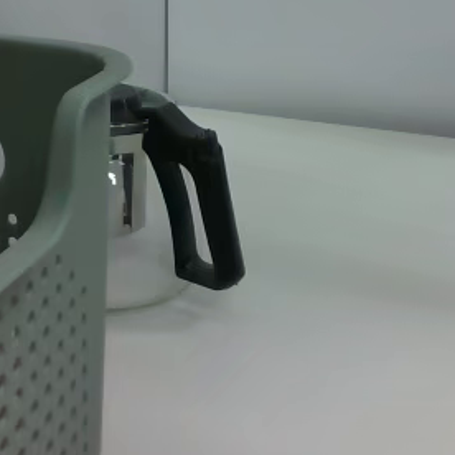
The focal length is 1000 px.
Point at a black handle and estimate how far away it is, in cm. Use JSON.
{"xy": [175, 142], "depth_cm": 54.7}
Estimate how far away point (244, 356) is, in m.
0.534
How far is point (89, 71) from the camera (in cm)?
36.8
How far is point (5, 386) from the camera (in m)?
0.287
